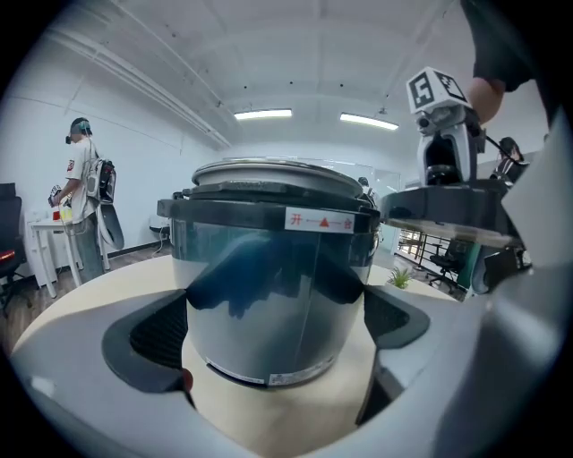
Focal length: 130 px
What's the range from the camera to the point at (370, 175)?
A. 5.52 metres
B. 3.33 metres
B
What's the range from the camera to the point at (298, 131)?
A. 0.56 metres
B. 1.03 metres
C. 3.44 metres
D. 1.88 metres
C
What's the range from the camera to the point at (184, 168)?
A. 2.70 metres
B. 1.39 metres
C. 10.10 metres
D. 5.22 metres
A
